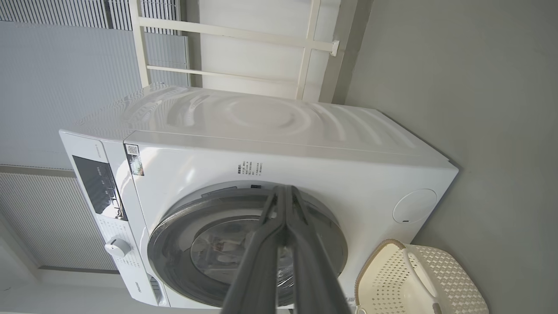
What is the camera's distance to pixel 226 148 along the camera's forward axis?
14.84 inches

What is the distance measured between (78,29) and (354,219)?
143.7 centimetres

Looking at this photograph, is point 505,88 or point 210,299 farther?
point 210,299

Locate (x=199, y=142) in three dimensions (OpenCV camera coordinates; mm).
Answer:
(-144, -21, 382)

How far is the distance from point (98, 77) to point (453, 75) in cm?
147.7

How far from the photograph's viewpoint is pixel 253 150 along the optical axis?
0.382 m

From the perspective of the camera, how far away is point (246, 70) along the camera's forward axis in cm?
106.4

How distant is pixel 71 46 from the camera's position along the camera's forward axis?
0.986 meters

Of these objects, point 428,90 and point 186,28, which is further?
point 186,28

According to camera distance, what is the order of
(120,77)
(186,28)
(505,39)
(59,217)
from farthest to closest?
(59,217) → (120,77) → (186,28) → (505,39)

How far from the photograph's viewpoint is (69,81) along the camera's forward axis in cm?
106.0

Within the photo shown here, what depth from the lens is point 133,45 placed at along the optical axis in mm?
1000

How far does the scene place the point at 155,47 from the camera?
100.3 centimetres

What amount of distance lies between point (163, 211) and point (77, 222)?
172.0 cm

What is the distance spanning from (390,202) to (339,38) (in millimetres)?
840

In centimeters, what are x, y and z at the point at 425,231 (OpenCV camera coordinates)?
(36.5, 19.2, 51.4)

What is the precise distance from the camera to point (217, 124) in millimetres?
455

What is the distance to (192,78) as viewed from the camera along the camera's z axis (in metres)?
1.081

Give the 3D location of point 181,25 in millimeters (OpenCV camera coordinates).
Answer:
(-429, -566, 913)

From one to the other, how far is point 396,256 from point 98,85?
1.494 meters

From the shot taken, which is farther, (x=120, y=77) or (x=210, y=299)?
(x=120, y=77)

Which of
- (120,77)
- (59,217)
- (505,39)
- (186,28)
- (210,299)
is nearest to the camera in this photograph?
(505,39)

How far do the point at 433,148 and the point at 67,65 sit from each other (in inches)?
63.38
